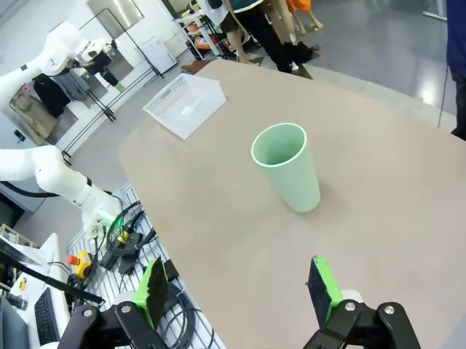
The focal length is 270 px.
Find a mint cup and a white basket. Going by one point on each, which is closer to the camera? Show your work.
Mint cup: pixel (280, 150), depth ≈ 44.3 cm
White basket: pixel (186, 102), depth ≈ 95.0 cm
Depths: 44.3 < 95.0
Closer to the camera: mint cup
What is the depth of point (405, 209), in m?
0.391
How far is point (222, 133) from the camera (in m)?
0.732
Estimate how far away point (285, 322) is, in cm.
38.3
